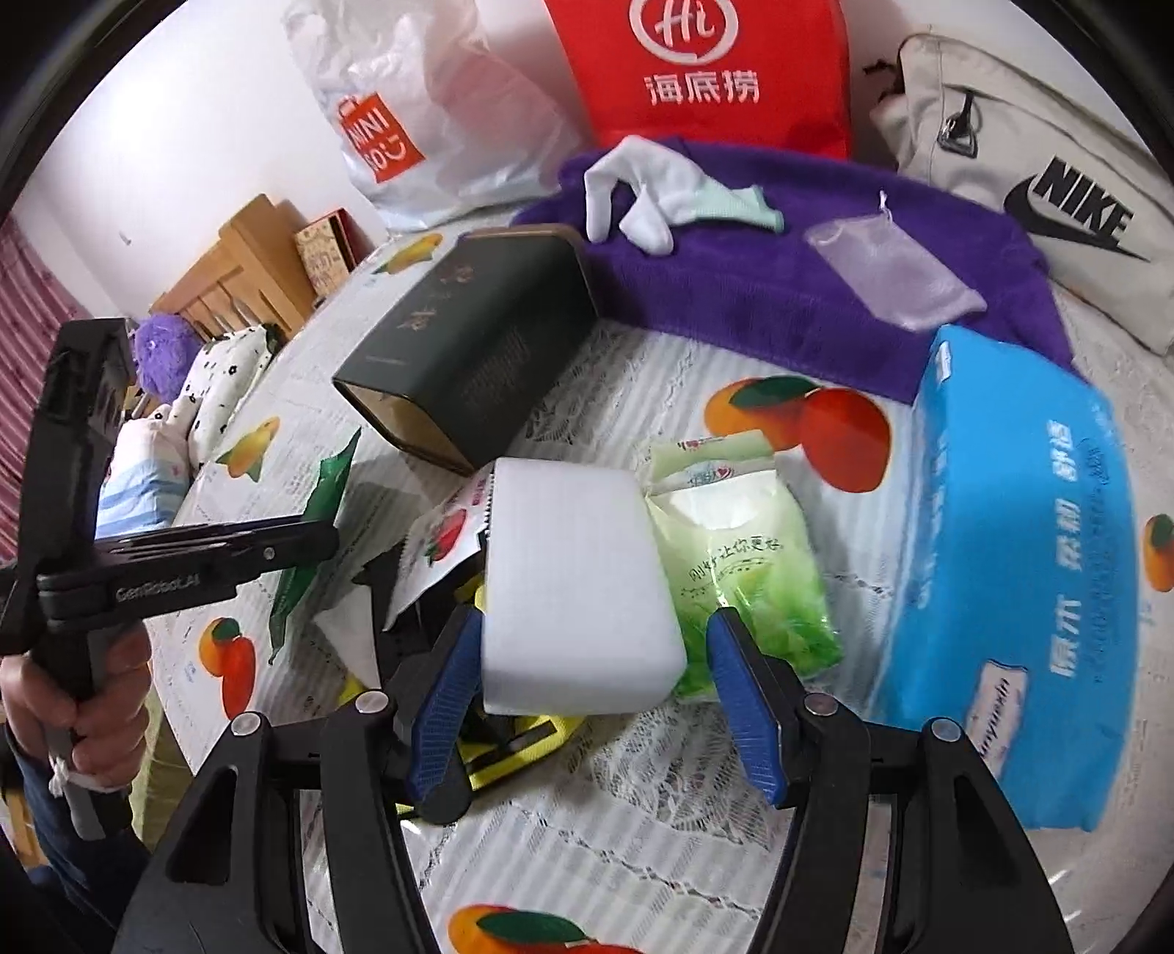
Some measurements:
(1) what is distance of the dark box to the camera
a: 0.03 m
b: 0.36 m
c: 0.08 m
d: 0.16 m
Solution: d
(2) what is distance of the white sponge block to the camera
a: 0.11 m
b: 0.18 m
c: 0.07 m
d: 0.30 m
Solution: a
(3) what is distance of the white glove to the camera
a: 0.25 m
b: 0.04 m
c: 0.07 m
d: 0.13 m
Solution: a
